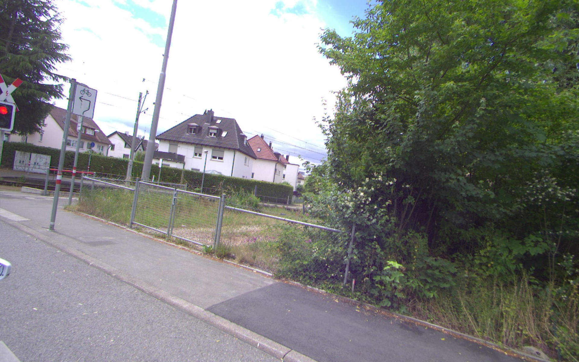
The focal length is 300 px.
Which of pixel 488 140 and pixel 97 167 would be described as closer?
pixel 488 140

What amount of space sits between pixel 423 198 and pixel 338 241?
1589 millimetres

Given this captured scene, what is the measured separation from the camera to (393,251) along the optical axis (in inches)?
170

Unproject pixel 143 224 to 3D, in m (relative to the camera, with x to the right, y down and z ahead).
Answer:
(-3.79, 0.87, 7.63)

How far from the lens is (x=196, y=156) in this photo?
41616 mm

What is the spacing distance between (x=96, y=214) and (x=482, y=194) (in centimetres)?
899

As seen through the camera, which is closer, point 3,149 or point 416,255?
point 416,255

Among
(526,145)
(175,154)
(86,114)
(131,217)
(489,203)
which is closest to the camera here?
(526,145)

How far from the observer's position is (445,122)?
12.3 ft

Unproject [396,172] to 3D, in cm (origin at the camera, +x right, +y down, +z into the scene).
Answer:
(165, -26, 466)

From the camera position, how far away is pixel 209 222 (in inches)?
381

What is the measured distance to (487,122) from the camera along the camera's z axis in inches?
149

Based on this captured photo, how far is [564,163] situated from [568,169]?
0.61 feet

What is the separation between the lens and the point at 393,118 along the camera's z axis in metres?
3.84

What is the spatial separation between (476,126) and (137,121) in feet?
76.7

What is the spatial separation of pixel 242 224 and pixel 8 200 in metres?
7.52

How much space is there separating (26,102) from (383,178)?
27.6m

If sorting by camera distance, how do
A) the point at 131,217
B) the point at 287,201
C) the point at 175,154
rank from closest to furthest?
the point at 131,217 < the point at 287,201 < the point at 175,154

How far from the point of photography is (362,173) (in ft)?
15.2

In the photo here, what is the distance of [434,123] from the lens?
386 cm

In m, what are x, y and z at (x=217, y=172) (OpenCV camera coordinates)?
(-8.28, -1.79, 33.55)

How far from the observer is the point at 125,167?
2546 cm

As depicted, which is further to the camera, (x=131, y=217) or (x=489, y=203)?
(x=131, y=217)
